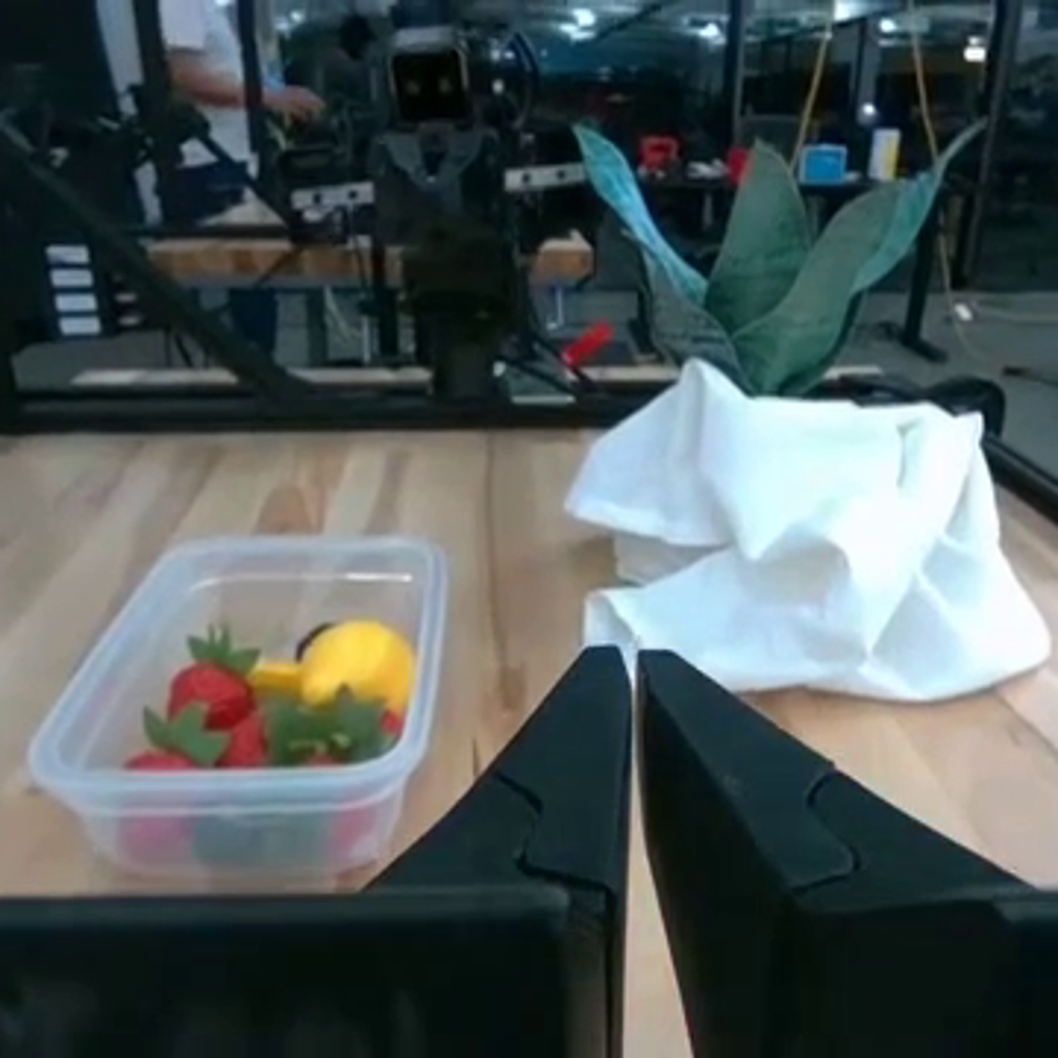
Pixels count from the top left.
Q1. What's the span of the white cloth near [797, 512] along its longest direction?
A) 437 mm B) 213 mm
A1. B

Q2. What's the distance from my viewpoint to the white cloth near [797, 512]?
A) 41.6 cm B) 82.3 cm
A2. A

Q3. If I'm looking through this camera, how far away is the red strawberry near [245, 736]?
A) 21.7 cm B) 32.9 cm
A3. B

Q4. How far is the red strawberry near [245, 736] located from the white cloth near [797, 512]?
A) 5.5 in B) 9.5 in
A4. B

